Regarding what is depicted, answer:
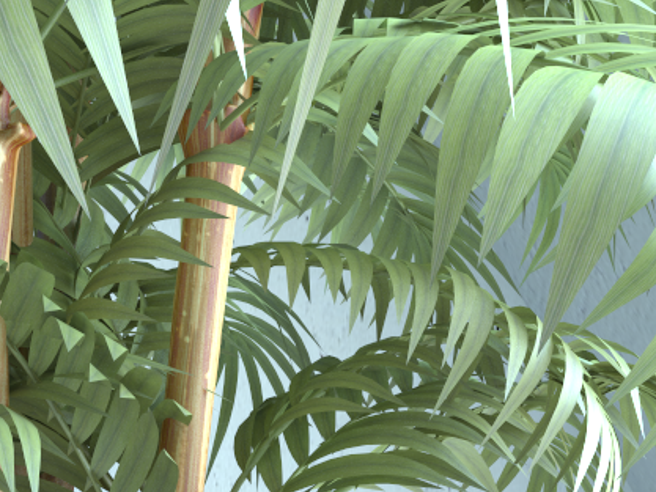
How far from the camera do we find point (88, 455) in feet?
2.18

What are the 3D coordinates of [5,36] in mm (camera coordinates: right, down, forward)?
(-60, -39, 258)

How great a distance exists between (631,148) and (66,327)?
293mm

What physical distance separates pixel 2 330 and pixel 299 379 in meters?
0.22

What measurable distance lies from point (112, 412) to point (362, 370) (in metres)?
0.22

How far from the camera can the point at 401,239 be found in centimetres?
93

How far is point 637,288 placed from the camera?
1.38 ft

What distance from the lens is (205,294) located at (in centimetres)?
65

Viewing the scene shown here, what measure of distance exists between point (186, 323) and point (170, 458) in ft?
0.24

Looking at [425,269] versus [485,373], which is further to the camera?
[485,373]

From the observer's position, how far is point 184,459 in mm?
643

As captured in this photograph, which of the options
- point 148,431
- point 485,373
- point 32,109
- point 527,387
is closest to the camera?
point 32,109

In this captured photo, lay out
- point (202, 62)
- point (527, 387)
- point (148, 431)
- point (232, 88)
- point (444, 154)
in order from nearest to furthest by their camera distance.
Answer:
point (202, 62) < point (444, 154) < point (232, 88) < point (148, 431) < point (527, 387)

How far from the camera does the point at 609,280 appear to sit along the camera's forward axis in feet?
6.23

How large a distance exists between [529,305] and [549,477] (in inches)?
46.4

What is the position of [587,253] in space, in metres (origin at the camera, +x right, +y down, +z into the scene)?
(0.06, 0.00, 0.31)

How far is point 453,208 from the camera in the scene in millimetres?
348

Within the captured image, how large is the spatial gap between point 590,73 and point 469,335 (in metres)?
0.32

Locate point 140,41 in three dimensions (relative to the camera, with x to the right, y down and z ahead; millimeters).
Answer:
(-89, -97, 659)

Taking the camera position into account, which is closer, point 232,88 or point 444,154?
point 444,154

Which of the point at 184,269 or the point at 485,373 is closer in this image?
the point at 184,269

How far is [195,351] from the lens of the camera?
64cm

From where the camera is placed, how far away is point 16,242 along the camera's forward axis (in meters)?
0.67
